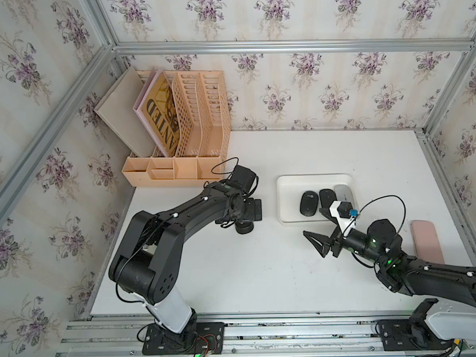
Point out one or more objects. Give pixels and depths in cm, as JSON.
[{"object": "yellow cover book", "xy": [158, 109], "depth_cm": 96.6}, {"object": "peach desk file organizer", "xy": [174, 127], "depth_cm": 106.6}]
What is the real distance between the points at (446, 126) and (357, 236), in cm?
72.9
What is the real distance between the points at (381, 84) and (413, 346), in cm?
85.6
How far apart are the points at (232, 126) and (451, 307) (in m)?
0.964
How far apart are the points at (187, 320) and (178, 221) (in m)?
0.283
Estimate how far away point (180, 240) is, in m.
0.468
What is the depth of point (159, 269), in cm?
45.3
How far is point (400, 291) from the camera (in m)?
0.642
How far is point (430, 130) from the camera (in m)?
1.248
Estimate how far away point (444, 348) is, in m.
0.727
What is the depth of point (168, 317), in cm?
56.3
